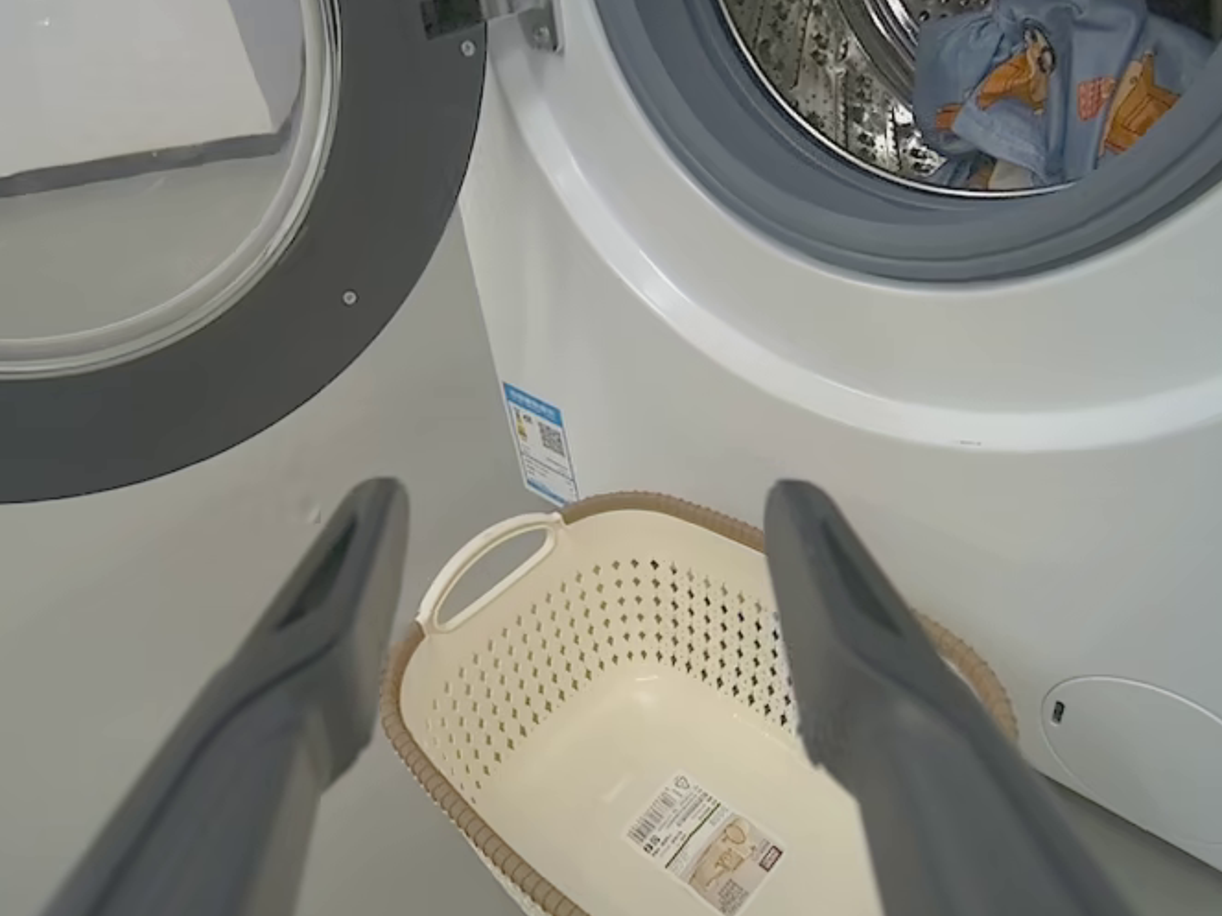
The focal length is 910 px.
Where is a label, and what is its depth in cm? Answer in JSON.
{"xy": [692, 833], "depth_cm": 50.5}
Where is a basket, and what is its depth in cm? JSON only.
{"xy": [594, 695], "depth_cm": 58.5}
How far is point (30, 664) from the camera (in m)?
0.695
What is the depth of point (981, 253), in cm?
37.5
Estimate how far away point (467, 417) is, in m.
0.866
